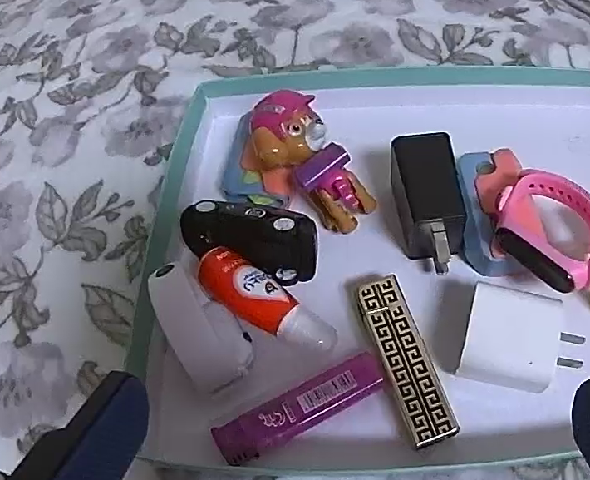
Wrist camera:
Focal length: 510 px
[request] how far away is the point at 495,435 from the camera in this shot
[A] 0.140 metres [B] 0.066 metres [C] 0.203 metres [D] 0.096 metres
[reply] [C]
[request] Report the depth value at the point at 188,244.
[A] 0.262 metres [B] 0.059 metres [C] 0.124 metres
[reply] [A]
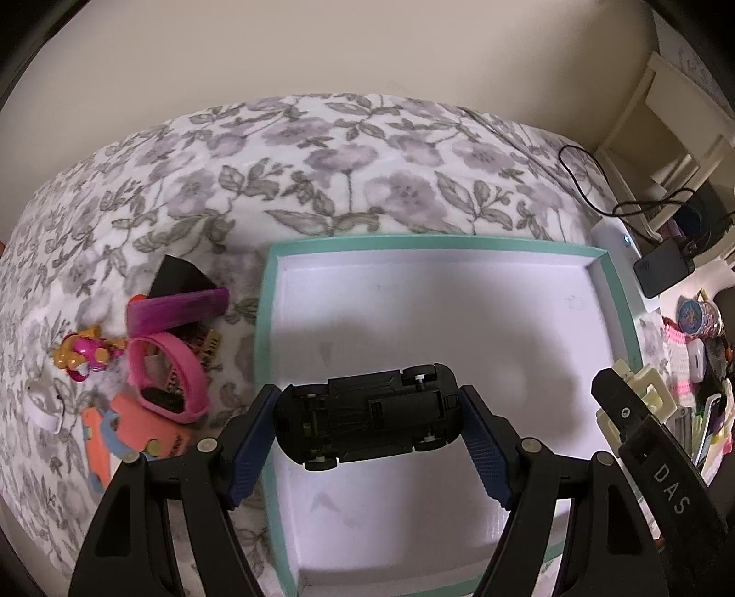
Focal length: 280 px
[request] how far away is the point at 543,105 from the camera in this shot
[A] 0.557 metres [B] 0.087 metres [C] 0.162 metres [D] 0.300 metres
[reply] [D]
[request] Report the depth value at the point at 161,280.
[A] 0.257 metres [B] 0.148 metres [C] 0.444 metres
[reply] [B]
